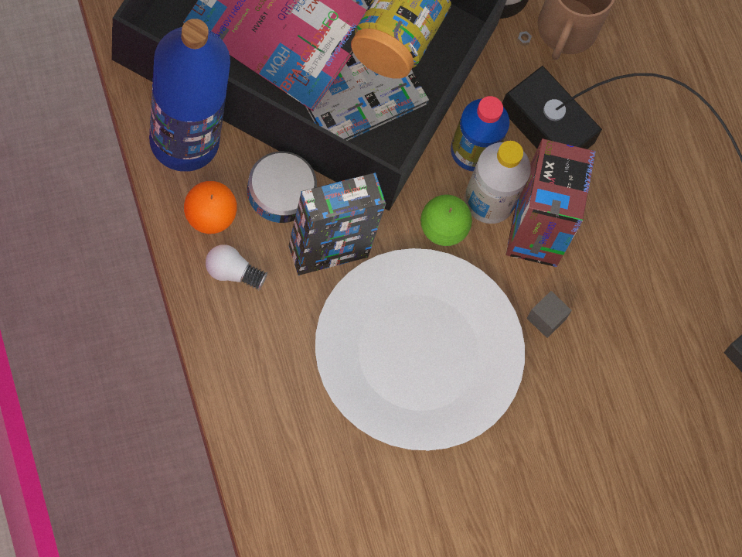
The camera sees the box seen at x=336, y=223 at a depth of 2.7 meters.
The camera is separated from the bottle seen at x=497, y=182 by 2.8 meters.
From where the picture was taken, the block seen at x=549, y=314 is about 2.8 meters away.
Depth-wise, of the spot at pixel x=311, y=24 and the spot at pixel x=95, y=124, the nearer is the spot at pixel x=311, y=24.
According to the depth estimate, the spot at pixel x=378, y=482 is 2.7 meters from the camera.
